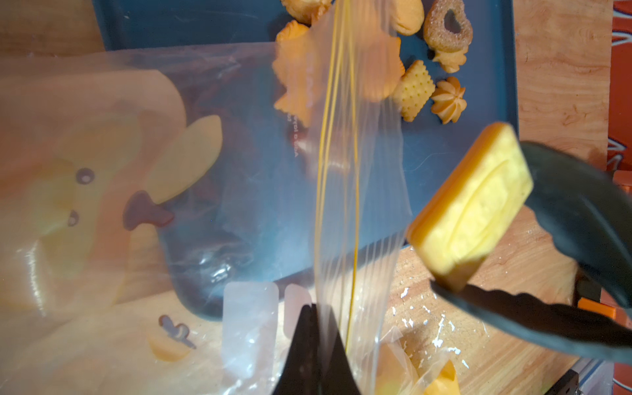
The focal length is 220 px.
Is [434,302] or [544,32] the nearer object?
[434,302]

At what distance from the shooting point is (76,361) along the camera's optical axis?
0.13 meters

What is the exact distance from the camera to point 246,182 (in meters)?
0.15

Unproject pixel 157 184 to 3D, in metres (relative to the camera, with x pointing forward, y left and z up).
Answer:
(0.135, 0.099, 0.004)

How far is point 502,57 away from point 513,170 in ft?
0.83

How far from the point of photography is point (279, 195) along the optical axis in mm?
161

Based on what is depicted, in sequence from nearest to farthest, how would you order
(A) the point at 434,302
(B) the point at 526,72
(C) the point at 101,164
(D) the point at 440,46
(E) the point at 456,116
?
1. (C) the point at 101,164
2. (D) the point at 440,46
3. (E) the point at 456,116
4. (A) the point at 434,302
5. (B) the point at 526,72

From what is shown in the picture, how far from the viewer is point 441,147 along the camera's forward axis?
0.756 feet

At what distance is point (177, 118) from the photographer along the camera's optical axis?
0.14 m

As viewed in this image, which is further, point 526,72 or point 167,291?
point 526,72

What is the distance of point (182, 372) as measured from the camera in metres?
0.15

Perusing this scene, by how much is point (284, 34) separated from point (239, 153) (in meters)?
0.08

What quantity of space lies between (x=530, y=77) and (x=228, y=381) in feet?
1.57

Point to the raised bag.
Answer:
(359, 153)

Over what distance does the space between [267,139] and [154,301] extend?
0.398ft

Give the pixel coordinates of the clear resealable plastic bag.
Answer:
(362, 191)

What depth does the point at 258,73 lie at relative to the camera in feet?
0.49

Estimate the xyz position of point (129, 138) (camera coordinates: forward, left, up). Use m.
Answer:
(0.129, 0.111, 0.028)

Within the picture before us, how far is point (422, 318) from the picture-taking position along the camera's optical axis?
0.795 feet
